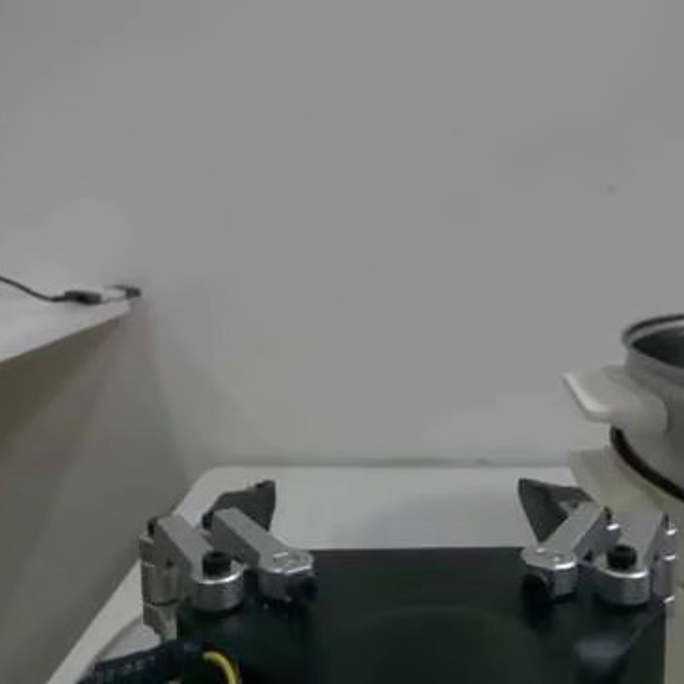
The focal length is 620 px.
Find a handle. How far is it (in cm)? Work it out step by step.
Pixel: (616, 402)
Edge pixels: (575, 399), (658, 399)
Span in pixels = 658 - 575 = 83 px
Real span ≈ 4.7 cm
Distance = focal length × real span / span in pixels = 620 × 4.7 / 83 = 35.1 cm
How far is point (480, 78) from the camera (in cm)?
66.7
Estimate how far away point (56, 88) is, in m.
0.716
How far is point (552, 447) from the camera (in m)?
0.754
